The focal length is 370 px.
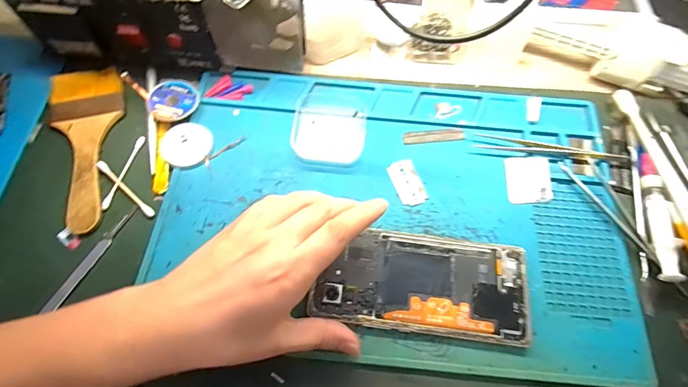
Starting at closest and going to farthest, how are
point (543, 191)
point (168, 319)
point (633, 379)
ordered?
point (168, 319), point (633, 379), point (543, 191)

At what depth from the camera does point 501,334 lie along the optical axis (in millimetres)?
261

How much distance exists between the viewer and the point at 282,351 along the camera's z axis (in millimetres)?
235

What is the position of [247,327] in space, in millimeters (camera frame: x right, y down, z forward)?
(-57, 80, 219)

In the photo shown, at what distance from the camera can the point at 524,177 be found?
319mm

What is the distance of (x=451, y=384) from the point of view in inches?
10.05

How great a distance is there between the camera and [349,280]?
0.275m

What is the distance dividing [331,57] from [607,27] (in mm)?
285

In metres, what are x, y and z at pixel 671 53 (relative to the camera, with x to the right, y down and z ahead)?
(0.294, -0.126, 0.330)

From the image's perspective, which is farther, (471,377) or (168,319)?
(471,377)

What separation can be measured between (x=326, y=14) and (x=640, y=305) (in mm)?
375

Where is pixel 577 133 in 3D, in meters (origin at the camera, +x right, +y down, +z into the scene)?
(0.216, -0.056, 0.339)

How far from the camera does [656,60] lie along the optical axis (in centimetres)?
33.0

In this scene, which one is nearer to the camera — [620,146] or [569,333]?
[569,333]

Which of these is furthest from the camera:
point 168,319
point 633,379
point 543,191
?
point 543,191

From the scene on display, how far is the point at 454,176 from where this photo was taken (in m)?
0.320

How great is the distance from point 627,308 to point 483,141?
0.169 metres

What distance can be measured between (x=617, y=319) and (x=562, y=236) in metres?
0.069

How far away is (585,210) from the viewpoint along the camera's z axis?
30.9 cm

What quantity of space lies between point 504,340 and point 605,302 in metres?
0.091

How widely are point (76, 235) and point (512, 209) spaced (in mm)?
359

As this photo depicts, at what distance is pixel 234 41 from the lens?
0.333 metres
